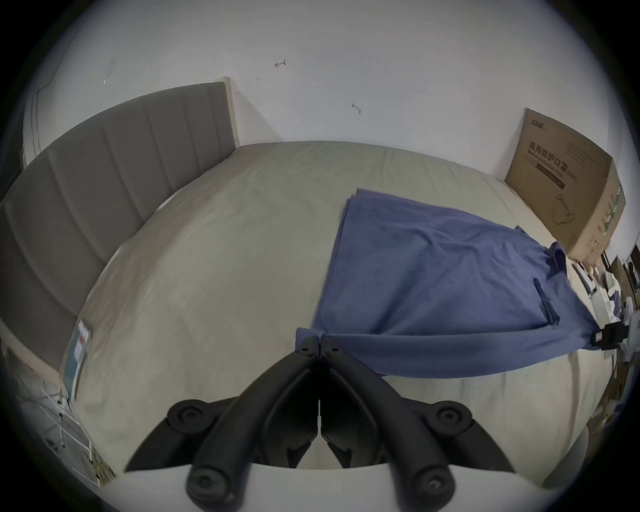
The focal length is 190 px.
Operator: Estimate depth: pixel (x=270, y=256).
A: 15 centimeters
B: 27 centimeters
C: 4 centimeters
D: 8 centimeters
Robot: B
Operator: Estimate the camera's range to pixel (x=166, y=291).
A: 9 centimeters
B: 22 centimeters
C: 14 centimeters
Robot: B
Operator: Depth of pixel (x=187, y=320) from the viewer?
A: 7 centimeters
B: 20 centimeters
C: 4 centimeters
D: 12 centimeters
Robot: B
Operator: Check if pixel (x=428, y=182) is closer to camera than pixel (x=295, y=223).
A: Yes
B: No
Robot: B
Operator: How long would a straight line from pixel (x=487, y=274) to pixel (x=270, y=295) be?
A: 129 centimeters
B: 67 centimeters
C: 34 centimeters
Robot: C
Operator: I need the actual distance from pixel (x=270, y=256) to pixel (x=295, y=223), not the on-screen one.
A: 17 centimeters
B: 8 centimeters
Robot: B
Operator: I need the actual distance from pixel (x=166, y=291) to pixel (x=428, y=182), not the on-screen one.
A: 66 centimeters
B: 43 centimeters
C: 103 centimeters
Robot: A
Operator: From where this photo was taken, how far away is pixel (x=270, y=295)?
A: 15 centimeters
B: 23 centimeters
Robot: B
